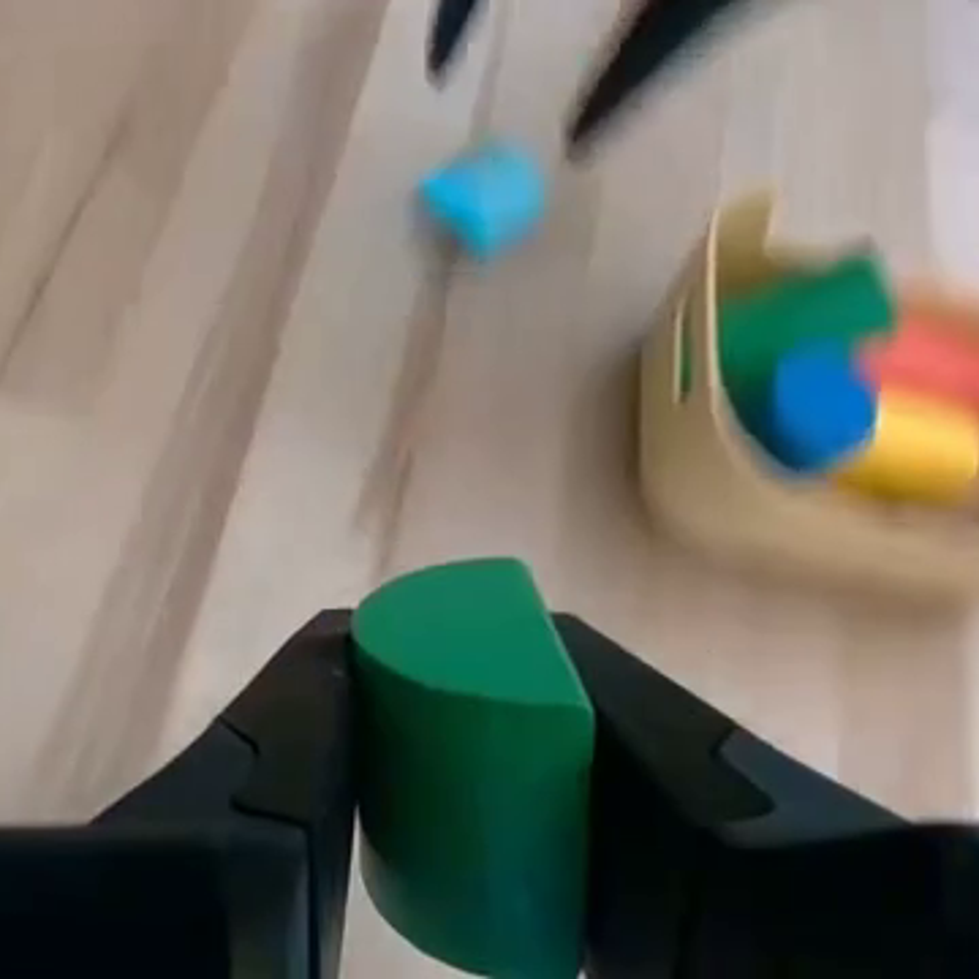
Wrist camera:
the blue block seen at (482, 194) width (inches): 1.3
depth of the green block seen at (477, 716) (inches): 3.1
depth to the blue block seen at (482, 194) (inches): 11.7
